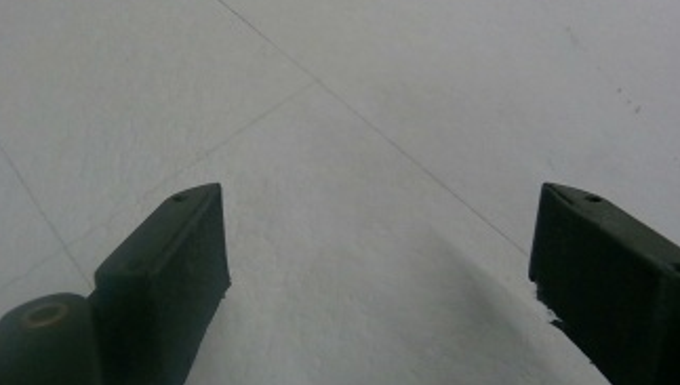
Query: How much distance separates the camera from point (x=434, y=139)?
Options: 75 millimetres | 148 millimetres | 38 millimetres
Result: 148 millimetres
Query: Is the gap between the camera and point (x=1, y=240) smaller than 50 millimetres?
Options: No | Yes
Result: No
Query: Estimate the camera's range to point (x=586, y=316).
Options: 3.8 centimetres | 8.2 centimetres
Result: 8.2 centimetres
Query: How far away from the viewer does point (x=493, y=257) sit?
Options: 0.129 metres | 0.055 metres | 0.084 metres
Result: 0.129 metres
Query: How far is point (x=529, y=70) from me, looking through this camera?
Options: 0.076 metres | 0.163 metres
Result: 0.163 metres
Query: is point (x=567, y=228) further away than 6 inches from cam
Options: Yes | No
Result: No
